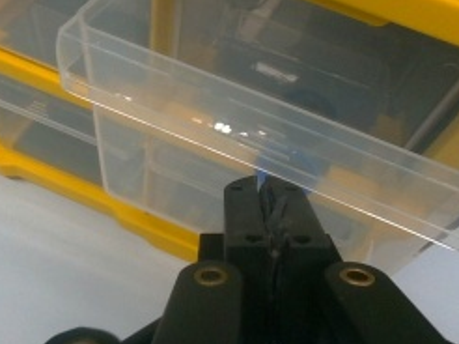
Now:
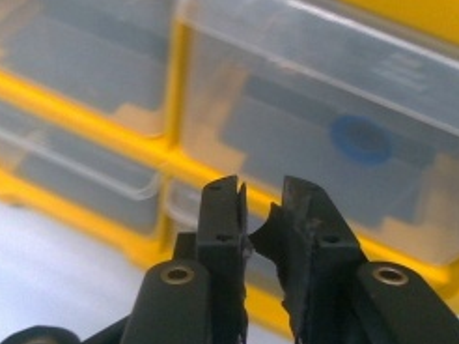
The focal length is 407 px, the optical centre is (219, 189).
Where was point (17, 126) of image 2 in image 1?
[18, 99]
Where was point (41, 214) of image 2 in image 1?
[40, 185]
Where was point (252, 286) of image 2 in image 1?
hidden
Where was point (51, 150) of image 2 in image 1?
[48, 120]
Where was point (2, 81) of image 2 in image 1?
[5, 59]
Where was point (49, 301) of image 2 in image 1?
[49, 261]
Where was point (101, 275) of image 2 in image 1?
[96, 238]
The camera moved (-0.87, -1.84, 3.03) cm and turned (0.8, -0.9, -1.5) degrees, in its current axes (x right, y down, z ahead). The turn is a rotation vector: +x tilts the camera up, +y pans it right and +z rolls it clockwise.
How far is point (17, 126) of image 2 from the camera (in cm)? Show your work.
In image 1: (18, 99)
Lens distortion: small
Without the rotation = (18, 99) rotated by (-0.8, 0.9, 1.5) degrees = (29, 101)
Parallax in y = 101 − 126 = -25 px
Pixels from centre = 101 − 189 = -88 px
Depth = (focal length × move down − pixels from centre × move ahead) / parallax = (407 × (-1.84) − (-88) × 3.03) / (-25) = (-748.88 − (-266.64)) / (-25) = -482.24 / (-25) = 19.3 cm
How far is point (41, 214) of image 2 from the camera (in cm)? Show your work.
In image 1: (40, 185)
Lens distortion: small
Without the rotation = (40, 185) rotated by (-0.8, 0.9, 1.5) degrees = (48, 186)
Parallax in y = 186 − 214 = -28 px
Pixels from centre = 186 − 189 = -3 px
Depth = (focal length × move down − pixels from centre × move ahead) / parallax = (407 × (-1.84) − (-3) × 3.03) / (-28) = (-748.88 − (-9.09)) / (-28) = -739.79 / (-28) = 26.4 cm
